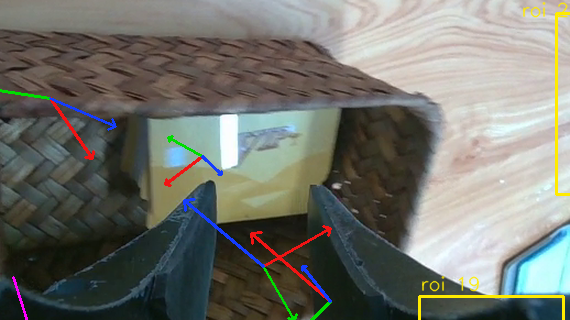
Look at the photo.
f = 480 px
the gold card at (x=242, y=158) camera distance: 20 cm
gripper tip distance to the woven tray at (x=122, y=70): 6 cm
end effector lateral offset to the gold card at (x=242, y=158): left by 1 cm
